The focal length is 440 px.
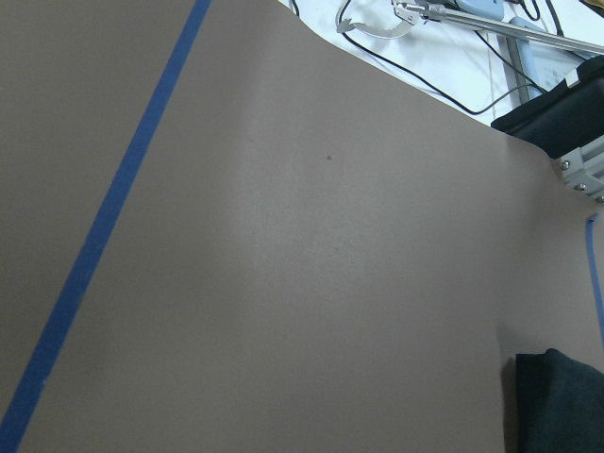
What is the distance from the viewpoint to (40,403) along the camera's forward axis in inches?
7.49

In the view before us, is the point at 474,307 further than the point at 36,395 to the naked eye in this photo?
Yes

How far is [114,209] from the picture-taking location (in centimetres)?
23.8

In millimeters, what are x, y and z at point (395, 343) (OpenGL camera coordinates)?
(60, -73, -280)

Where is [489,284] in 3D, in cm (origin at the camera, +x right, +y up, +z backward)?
(14.3, -4.3, -33.7)

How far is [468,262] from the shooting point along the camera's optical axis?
1.105 ft

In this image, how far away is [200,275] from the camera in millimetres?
244

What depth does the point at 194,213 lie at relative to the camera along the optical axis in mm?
257

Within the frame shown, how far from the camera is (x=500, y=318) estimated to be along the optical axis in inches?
12.85

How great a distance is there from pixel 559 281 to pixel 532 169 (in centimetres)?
11.4

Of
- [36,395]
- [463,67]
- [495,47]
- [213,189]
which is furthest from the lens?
[495,47]

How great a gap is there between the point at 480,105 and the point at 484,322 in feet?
1.347

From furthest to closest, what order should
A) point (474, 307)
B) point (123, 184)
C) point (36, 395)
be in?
point (474, 307), point (123, 184), point (36, 395)

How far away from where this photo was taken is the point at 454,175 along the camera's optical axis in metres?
0.371

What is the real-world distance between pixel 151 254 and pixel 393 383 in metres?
0.162

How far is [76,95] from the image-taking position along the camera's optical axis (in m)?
0.255

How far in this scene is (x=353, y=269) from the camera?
289 mm

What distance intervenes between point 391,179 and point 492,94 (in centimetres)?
41.1

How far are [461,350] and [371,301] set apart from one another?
0.074 metres

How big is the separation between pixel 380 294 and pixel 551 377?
5.59 inches

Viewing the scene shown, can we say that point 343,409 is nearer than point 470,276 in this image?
Yes

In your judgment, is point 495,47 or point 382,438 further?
point 495,47

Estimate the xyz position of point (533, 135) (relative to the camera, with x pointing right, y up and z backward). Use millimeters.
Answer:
(239, 97, -454)
